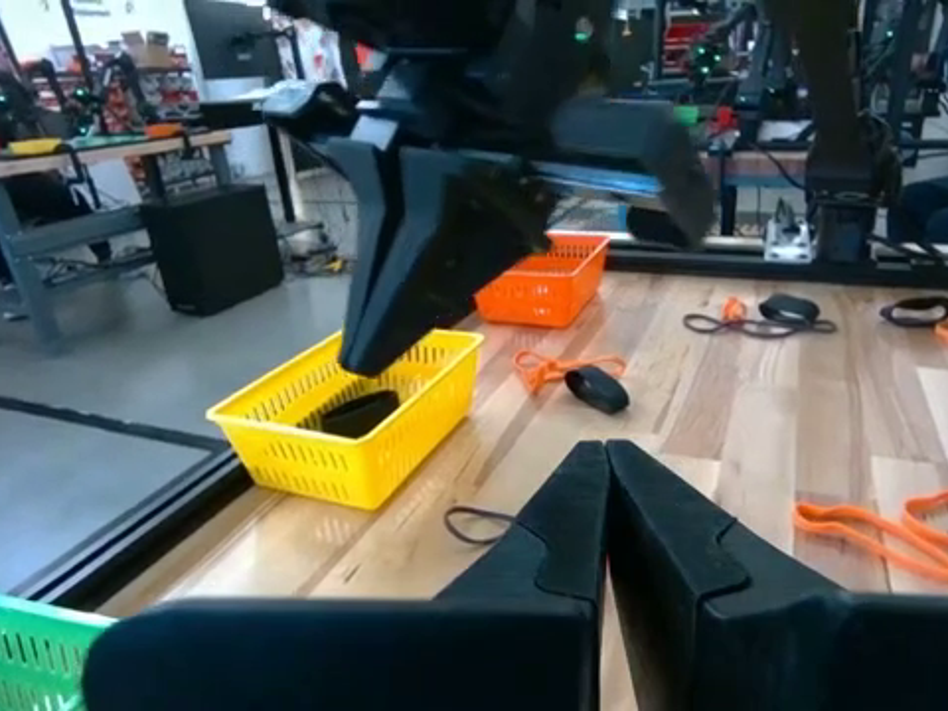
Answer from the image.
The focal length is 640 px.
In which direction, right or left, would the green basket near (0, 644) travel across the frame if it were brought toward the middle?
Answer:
right
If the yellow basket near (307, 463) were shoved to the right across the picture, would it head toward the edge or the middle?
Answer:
the middle
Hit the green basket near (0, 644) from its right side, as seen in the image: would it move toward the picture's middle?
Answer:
no
